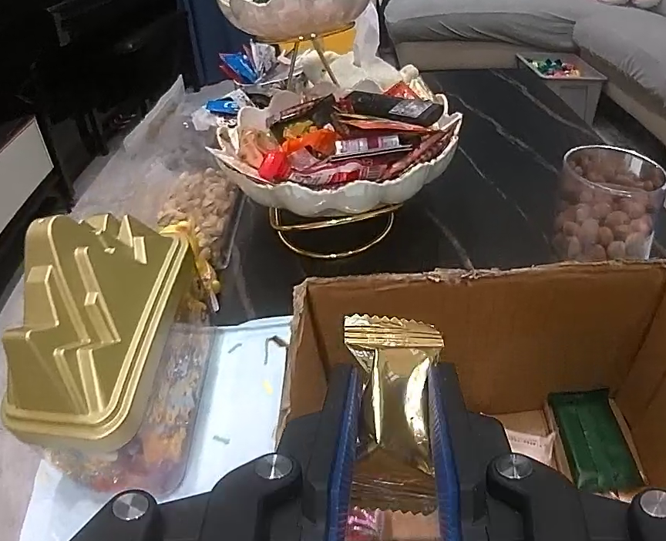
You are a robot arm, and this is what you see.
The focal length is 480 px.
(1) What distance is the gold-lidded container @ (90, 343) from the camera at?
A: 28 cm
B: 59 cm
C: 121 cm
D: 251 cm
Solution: A
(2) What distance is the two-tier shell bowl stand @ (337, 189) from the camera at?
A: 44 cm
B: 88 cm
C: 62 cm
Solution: A
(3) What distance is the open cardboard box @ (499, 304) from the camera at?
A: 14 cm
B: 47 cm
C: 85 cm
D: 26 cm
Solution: D
